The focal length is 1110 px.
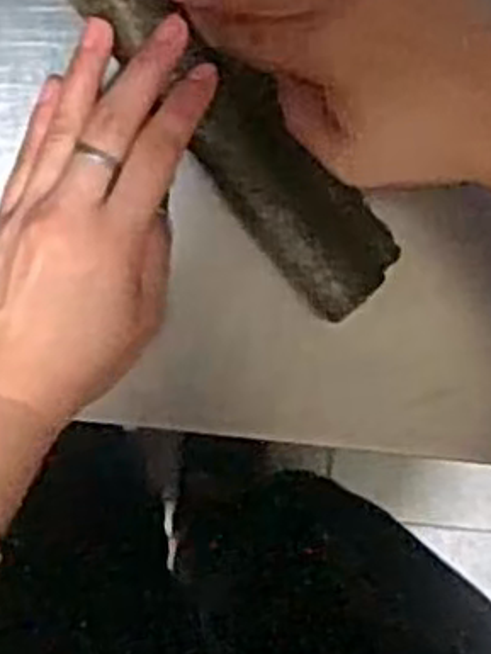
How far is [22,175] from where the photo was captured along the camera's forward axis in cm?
44.3

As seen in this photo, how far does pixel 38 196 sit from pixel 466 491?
3.026ft

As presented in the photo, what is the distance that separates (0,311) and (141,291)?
2.15 inches

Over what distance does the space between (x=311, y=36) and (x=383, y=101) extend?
1.47 inches

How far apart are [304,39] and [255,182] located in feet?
0.202

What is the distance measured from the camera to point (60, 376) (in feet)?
1.394

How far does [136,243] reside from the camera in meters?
0.430

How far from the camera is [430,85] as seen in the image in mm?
410

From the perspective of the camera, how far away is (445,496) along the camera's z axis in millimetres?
1258

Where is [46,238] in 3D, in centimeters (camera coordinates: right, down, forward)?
(-7.4, -3.3, 42.0)

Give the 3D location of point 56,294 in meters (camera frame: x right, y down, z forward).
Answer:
(-0.070, -0.012, 0.421)

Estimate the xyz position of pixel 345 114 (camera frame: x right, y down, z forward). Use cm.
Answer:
(3.7, -7.8, 41.0)

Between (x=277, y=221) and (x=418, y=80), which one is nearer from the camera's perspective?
(x=418, y=80)

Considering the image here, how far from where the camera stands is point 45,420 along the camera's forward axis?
423 mm

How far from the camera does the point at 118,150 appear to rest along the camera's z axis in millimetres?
423

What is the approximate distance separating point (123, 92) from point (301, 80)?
68 millimetres

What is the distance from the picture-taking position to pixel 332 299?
45.1 centimetres

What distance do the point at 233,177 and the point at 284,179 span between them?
0.068 feet

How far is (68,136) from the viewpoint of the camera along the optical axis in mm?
432
